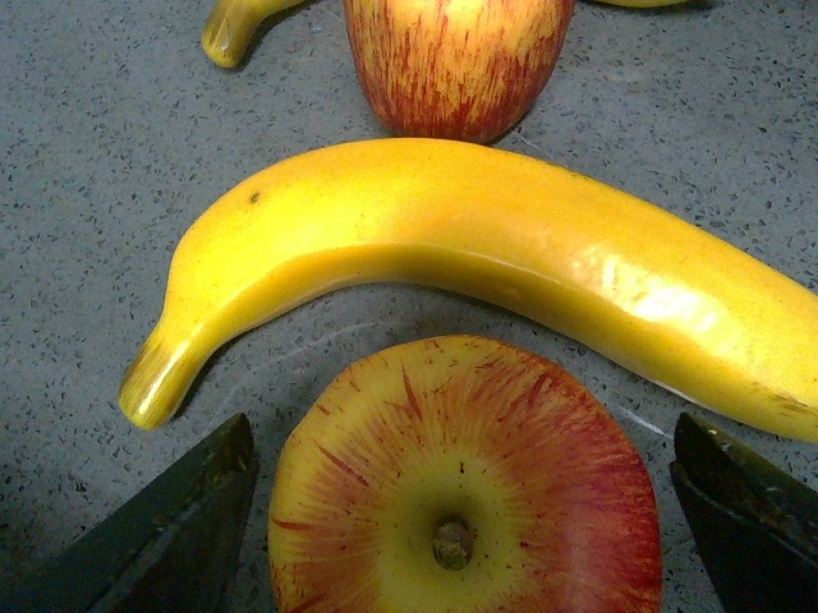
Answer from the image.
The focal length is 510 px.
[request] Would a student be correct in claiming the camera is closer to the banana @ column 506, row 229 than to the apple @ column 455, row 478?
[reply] no
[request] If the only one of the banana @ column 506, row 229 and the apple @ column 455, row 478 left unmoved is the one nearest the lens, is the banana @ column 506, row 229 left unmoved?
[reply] no
